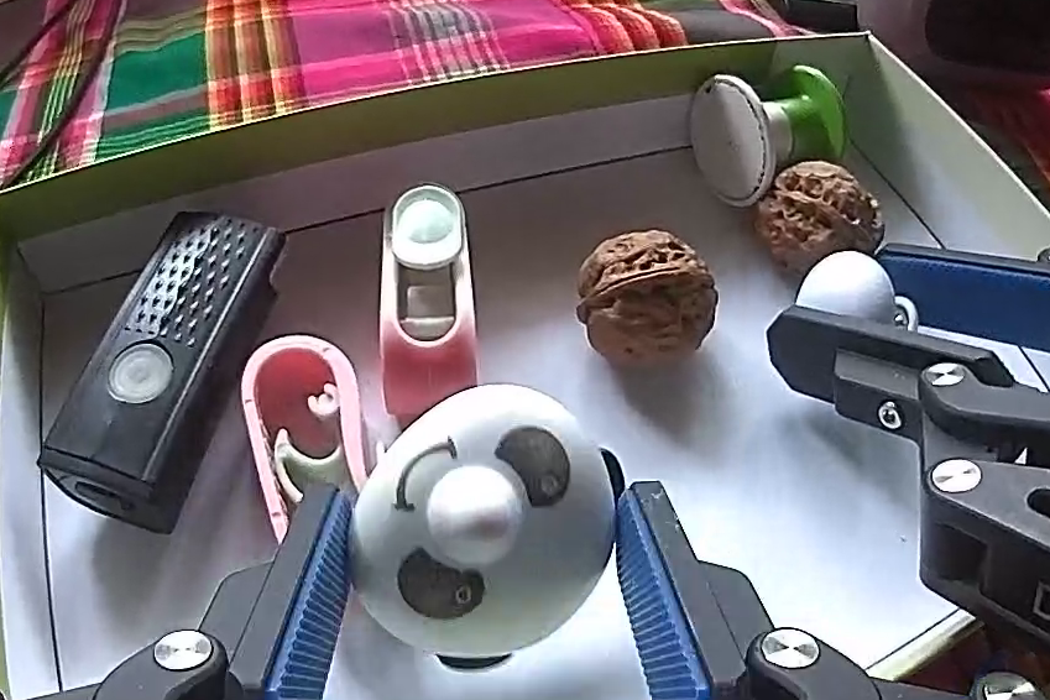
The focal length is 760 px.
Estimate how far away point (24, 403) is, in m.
0.14
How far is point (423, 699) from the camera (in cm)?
11.8
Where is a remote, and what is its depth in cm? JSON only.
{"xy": [135, 421], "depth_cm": 12.3}
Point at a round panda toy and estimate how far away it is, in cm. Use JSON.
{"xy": [485, 516], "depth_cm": 10.8}
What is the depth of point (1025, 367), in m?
0.16
